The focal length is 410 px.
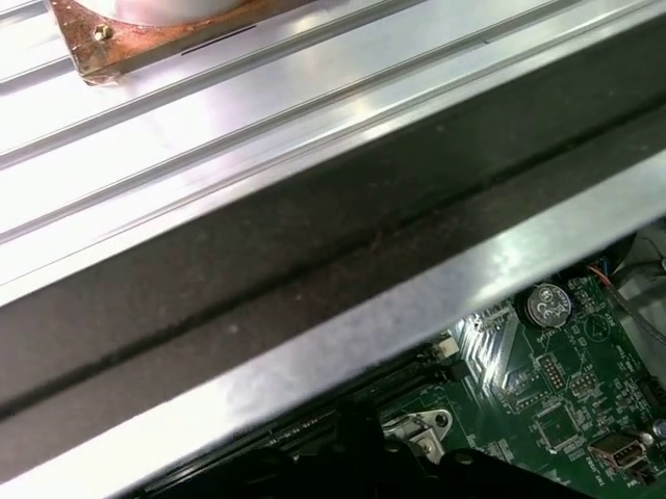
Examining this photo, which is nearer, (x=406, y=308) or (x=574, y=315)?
(x=406, y=308)

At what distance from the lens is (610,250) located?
208mm

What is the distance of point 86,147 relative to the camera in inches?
8.49

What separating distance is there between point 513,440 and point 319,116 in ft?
0.601

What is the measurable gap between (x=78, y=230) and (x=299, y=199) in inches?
8.37

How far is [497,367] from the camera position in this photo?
0.601 ft

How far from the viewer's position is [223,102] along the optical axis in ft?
0.730

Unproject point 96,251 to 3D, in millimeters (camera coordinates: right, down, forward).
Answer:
(-119, -2, 204)

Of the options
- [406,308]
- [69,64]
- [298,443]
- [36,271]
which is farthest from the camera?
[69,64]

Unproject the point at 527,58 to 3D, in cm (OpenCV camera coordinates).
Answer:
(11.0, -11.2, 23.2)

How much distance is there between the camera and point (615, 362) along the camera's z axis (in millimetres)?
186

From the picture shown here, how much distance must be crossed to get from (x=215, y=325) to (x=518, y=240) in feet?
0.093

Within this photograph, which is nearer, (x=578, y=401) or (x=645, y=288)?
(x=578, y=401)

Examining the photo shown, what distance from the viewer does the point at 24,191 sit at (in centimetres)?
21.0

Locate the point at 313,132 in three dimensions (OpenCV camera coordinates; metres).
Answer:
(-0.011, -0.065, 0.220)

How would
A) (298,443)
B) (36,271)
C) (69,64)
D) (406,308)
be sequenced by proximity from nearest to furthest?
(406,308) < (298,443) < (36,271) < (69,64)

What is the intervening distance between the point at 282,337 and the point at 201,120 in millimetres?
212

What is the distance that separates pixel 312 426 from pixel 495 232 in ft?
0.515

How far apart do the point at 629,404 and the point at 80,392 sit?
0.222 m

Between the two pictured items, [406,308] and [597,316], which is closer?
[406,308]

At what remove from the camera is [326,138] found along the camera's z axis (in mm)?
219

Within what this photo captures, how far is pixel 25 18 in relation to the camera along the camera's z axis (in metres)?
0.227

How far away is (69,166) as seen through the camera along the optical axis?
213mm
